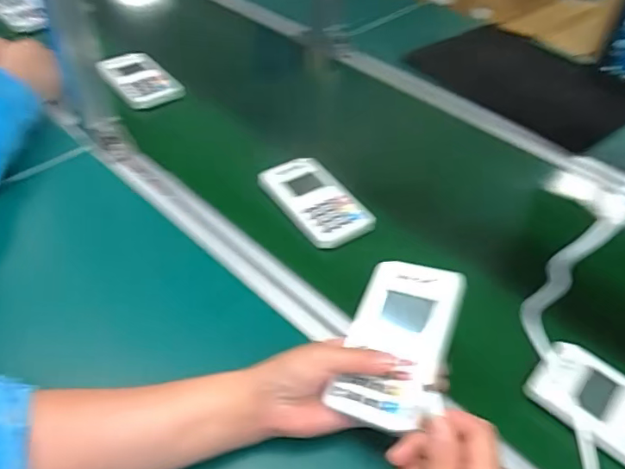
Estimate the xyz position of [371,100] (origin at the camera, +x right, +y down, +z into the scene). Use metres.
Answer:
(0.110, -0.247, 0.961)

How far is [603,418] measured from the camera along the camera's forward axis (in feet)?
1.47

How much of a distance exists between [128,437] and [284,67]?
81.5 cm

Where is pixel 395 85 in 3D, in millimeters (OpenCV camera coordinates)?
(145, -260, 914)

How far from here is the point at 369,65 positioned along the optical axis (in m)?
0.94

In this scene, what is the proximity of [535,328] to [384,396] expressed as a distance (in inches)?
5.33

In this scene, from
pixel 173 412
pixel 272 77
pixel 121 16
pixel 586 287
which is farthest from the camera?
pixel 121 16

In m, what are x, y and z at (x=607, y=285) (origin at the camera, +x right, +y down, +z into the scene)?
(0.450, 0.078, 0.797)

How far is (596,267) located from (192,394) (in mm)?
656

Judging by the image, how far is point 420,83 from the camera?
890 mm

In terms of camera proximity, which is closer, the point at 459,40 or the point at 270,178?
the point at 270,178

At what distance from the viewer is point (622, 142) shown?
77.8 centimetres

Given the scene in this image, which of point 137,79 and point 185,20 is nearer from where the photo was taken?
point 137,79

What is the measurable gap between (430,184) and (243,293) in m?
0.47

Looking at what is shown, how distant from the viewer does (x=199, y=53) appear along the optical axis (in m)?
1.18

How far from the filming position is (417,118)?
0.91 metres

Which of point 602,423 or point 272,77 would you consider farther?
point 272,77

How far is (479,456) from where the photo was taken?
0.33 meters

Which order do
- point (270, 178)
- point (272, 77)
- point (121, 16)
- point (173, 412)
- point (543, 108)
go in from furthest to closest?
point (121, 16) > point (272, 77) > point (543, 108) > point (270, 178) > point (173, 412)

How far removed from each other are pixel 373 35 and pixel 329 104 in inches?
6.32

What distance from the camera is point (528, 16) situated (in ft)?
6.86

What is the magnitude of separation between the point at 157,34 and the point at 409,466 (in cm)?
113.8

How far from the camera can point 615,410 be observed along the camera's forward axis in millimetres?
453
